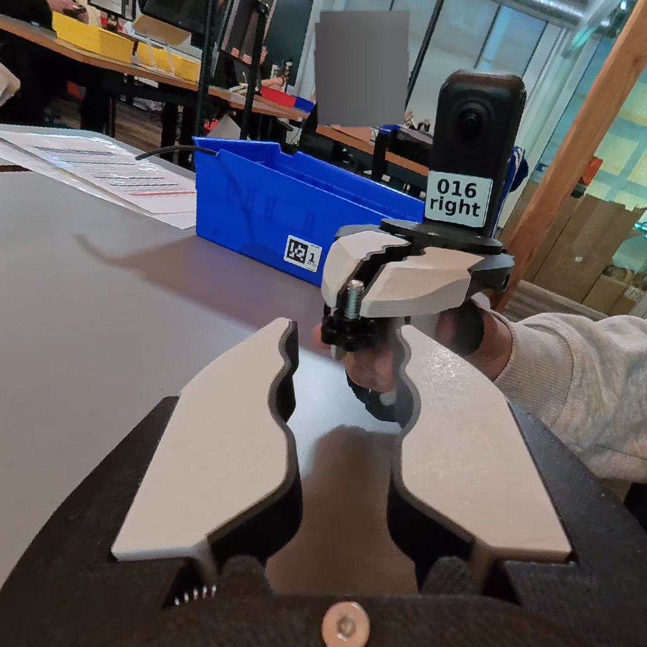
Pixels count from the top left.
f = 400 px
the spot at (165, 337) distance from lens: 30.2 centimeters.
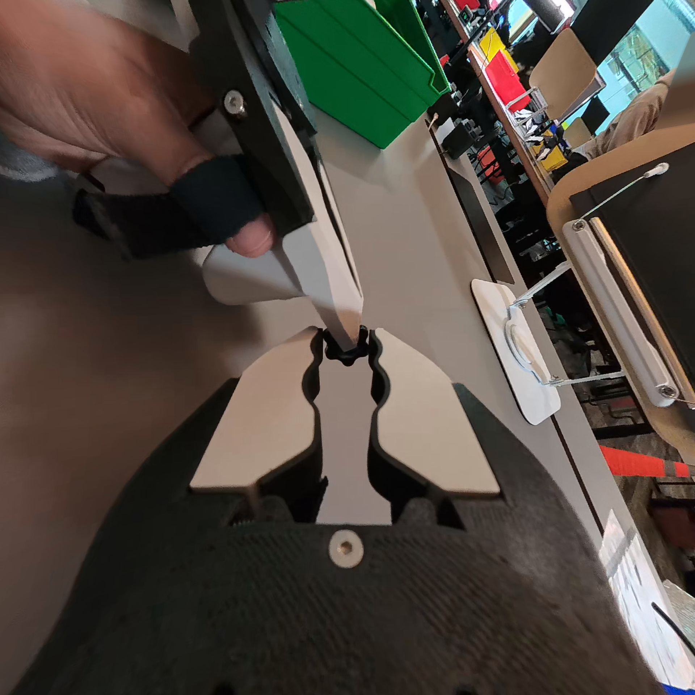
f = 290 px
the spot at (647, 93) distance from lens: 146.4 centimeters.
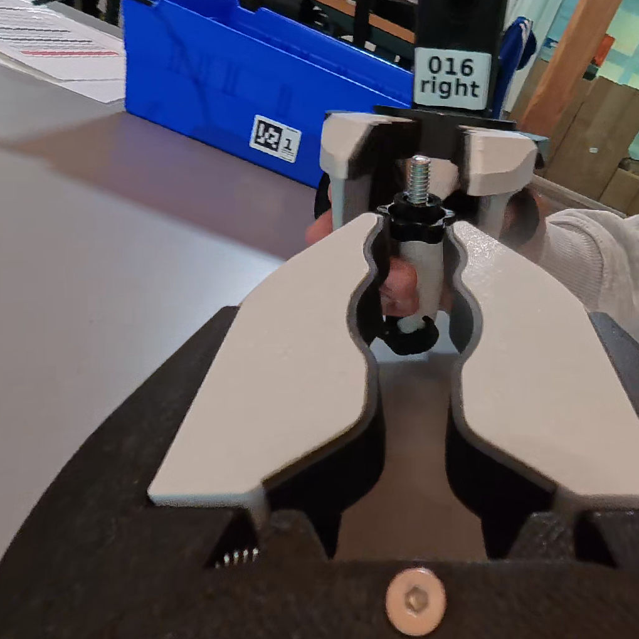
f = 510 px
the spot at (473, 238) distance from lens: 11.0 centimeters.
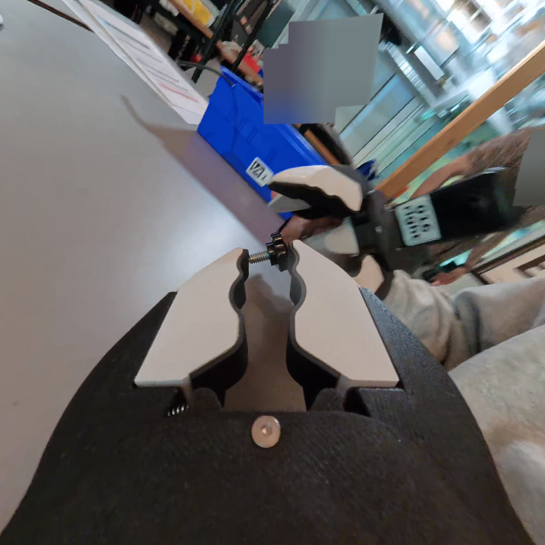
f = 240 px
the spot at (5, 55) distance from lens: 20.9 centimeters.
